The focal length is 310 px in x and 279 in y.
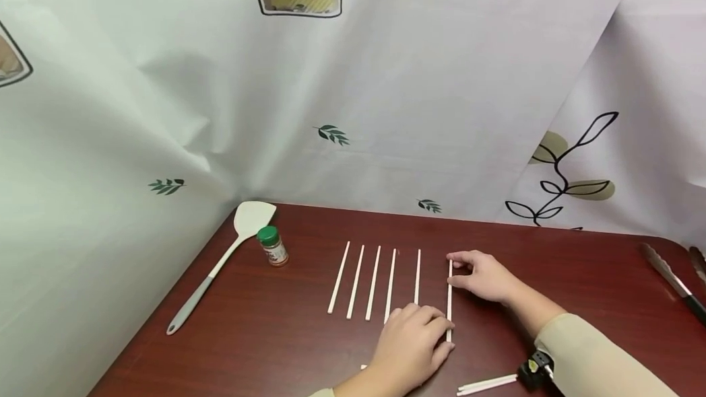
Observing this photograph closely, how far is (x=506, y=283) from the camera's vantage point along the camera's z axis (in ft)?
1.561

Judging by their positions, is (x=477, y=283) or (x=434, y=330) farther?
(x=477, y=283)

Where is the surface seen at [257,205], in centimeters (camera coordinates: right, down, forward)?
(-21.7, 1.8, 73.9)

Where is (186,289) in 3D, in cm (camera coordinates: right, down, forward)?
(-30.5, 18.6, 61.7)

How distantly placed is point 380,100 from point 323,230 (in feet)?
1.180

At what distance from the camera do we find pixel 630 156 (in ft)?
1.581

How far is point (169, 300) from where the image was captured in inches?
23.98

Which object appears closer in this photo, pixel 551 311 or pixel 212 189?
pixel 551 311

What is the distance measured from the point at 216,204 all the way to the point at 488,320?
0.579 m

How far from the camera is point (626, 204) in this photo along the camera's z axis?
55.2cm

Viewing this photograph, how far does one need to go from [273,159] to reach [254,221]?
0.167 m

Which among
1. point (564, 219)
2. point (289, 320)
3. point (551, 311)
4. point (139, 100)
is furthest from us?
point (564, 219)

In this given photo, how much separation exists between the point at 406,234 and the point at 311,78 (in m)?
0.401

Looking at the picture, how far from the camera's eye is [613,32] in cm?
34.9

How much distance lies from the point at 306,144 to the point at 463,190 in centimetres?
33.4

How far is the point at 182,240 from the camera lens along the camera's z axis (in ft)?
2.045

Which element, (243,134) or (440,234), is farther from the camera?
(440,234)

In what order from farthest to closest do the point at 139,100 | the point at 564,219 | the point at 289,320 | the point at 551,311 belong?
the point at 564,219
the point at 289,320
the point at 139,100
the point at 551,311

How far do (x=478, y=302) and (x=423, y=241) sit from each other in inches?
6.95

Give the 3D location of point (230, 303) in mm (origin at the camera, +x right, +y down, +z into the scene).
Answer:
(-215, 206, 585)

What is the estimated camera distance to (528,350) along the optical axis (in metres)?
0.473

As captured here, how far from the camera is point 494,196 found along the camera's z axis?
617mm

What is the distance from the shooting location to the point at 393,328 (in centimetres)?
45.7
